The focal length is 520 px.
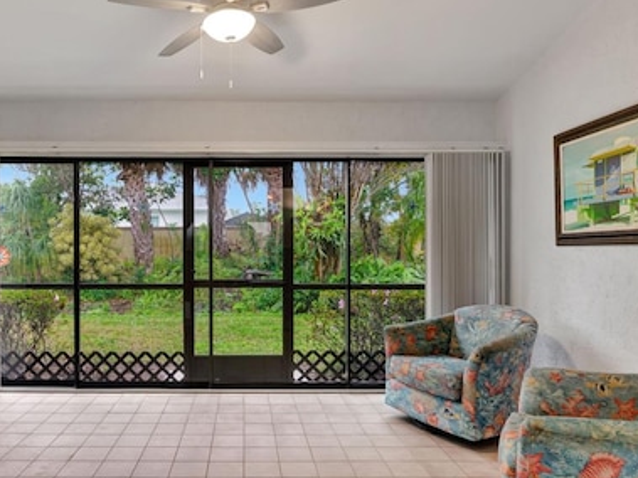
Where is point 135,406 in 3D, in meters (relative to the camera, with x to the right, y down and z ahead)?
(-1.45, 1.32, 3.89)

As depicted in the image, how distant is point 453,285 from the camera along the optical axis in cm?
442

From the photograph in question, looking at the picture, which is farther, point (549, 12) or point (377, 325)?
point (377, 325)

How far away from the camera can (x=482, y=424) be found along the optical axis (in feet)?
10.9

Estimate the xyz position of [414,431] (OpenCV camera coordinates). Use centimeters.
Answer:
(63, 130, 361)

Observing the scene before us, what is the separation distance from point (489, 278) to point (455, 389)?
131 cm

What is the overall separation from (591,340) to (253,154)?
2.72 m

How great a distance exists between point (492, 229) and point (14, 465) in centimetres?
383

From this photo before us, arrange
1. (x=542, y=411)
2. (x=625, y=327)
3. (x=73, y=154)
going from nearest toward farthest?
(x=542, y=411)
(x=625, y=327)
(x=73, y=154)

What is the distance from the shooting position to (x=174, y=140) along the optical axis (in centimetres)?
425

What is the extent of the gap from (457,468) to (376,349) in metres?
1.71

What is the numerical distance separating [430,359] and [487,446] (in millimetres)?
654

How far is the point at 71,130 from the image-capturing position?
4.15 m

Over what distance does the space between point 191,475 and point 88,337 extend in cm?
214

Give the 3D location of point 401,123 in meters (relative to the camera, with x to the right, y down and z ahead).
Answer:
(0.67, -0.98, 4.56)

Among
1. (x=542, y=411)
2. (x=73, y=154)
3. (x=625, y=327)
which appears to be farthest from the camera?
(x=73, y=154)

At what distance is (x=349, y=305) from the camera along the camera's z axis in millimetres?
4651

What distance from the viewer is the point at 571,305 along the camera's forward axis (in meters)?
3.54

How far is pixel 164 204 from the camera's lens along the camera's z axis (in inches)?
174

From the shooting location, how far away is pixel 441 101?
4.60 metres

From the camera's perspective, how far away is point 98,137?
4.18 metres

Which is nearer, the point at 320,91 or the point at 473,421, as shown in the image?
the point at 473,421

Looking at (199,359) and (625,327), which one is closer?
(625,327)
